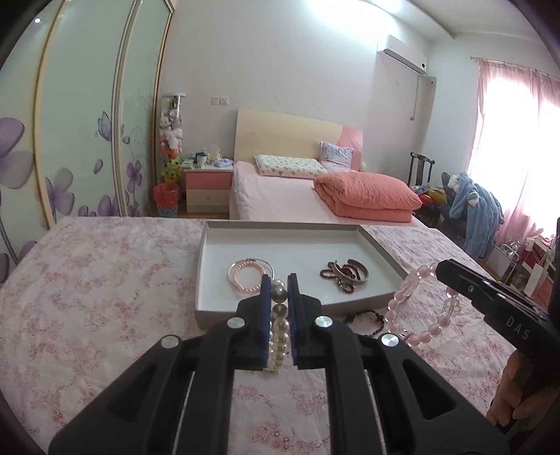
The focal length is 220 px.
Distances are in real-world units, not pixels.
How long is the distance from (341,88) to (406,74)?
1181 mm

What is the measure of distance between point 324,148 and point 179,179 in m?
1.54

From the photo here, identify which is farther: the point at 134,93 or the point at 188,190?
the point at 188,190

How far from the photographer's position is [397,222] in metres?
1.37

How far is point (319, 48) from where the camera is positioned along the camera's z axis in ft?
5.71

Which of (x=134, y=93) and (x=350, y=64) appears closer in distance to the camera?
(x=134, y=93)

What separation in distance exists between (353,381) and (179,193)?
6.853ft

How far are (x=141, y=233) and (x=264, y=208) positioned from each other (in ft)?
3.13

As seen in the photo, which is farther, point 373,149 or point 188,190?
point 373,149

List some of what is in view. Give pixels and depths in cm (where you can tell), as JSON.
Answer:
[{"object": "pink pearl bracelet", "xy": [245, 277]}, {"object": "white pearl bracelet", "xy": [279, 327]}, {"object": "nightstand", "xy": [208, 186], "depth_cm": 191.2}, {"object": "grey tray", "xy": [210, 242], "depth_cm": 37.2}, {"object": "dark red bead bracelet", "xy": [364, 319]}, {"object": "folded coral quilt", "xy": [368, 196], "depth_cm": 126.1}]

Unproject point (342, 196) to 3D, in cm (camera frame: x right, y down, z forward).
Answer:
(38.8, -19.4, 126.7)

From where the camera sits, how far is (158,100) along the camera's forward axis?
163.5 cm

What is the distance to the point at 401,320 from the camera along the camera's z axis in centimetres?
26.2

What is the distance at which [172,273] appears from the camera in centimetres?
29.0

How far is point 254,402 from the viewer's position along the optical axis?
15.3 cm

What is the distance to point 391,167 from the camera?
2686 mm

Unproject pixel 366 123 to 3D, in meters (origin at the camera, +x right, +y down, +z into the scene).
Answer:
(1.090, -1.306, 2.305)

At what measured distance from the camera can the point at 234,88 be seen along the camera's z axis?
1.82 m
